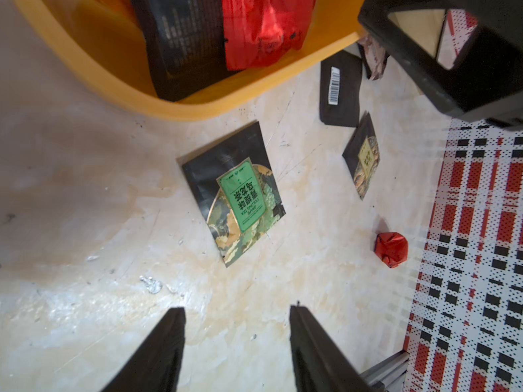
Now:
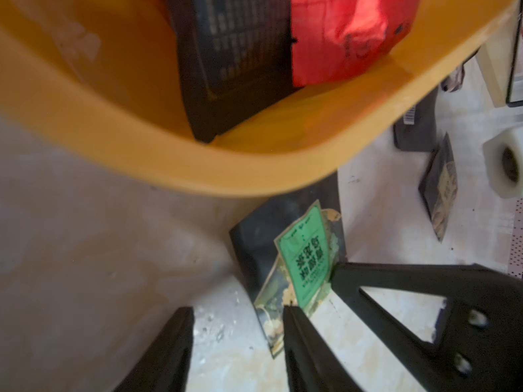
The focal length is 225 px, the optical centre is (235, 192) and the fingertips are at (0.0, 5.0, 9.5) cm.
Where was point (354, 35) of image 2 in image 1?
[263, 39]
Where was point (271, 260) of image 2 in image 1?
[214, 191]
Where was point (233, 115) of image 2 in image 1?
[184, 88]
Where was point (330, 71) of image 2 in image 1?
[250, 61]
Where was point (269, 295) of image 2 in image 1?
[216, 217]
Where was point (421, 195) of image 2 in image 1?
[345, 161]
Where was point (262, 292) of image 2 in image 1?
[211, 214]
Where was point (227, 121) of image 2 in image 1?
[183, 91]
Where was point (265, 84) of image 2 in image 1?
[207, 68]
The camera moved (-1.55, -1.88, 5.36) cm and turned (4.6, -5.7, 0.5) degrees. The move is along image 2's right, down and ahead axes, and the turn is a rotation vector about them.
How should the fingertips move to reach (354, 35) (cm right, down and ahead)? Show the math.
Match in image 1: (263, 39)
Lens distortion: small
Without the rotation = (263, 39) rotated by (-4.6, 5.7, -0.5) degrees = (283, 62)
Disparity in x = 283 - 354 = -71 px
Pixels from centre = 283 - 235 = 48 px
Depth = (focal length * move right - pixels from centre * move ahead) / disparity = (225 * (-1.55) - 48 * 5.36) / (-71) = (-348.75 - 257.28) / (-71) = -606.03 / (-71) = 8.5 cm
Right of the camera ≈ 4.5 cm
Down from the camera ≈ -5.6 cm
From the fingertips = (right, down, depth) - fingertips = (4.5, -5.6, 8.5) - (0.0, 5.0, 9.5) = (4.5, -10.6, -1.0) cm
Between the fingers? no
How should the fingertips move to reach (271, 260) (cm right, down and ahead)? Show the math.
Match in image 1: (214, 191)
Lens distortion: small, but non-square pixels can throw off triangulation
Depth by eye ≈ 11.9 cm
Right of the camera ≈ 1.9 cm
Down from the camera ≈ 3.4 cm
From the fingertips = (right, down, depth) - fingertips = (1.9, 3.4, 11.9) - (0.0, 5.0, 9.5) = (1.9, -1.6, 2.4) cm
Between the fingers? no
